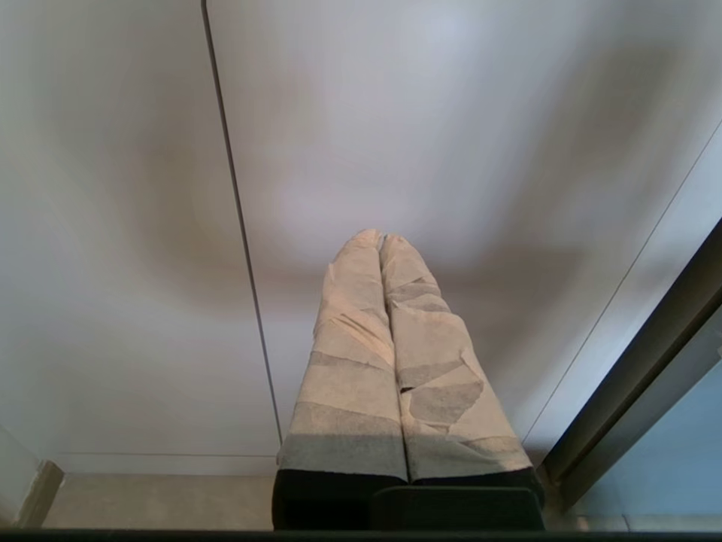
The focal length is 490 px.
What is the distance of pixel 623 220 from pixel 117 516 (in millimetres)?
1100

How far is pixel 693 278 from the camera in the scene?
2.103ft

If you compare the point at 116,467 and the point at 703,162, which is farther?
the point at 116,467

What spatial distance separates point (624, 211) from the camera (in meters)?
0.543

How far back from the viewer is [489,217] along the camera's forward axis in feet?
1.772

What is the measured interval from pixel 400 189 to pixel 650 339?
19.10 inches

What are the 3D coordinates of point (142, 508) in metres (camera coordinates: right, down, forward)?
(-0.471, 0.513, 1.020)

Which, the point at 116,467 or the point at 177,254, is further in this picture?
the point at 116,467

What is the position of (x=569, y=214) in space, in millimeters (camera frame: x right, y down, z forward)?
(228, -62, 542)

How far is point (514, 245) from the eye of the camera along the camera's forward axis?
1.881ft

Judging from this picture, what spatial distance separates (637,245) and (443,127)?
29.7cm

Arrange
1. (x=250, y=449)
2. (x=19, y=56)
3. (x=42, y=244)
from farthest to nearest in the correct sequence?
(x=250, y=449), (x=42, y=244), (x=19, y=56)

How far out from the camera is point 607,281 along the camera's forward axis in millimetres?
629

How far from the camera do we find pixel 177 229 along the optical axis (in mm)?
528

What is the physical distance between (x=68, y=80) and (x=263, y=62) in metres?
0.167

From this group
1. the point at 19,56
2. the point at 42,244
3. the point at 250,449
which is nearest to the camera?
the point at 19,56

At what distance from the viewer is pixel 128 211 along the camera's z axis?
0.505 m

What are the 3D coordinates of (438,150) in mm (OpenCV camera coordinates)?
(75, -116, 473)

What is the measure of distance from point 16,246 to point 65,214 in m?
0.086

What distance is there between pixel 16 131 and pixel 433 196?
1.322ft

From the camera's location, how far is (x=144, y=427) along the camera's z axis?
2.871ft

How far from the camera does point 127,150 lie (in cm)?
45.1
